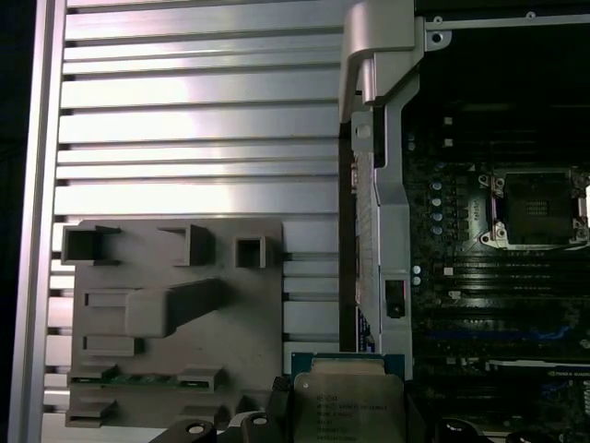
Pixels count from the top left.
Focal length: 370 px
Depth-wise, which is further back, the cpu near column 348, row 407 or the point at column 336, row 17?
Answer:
The point at column 336, row 17.
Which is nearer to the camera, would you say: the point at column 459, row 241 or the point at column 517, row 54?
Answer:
The point at column 517, row 54.
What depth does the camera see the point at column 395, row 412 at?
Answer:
About 12.7 cm.
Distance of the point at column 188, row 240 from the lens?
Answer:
About 33.0 cm.
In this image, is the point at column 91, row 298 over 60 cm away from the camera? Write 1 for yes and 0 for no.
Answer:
0
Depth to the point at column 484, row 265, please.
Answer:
About 32.8 cm.
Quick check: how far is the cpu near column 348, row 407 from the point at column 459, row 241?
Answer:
About 24.7 cm.
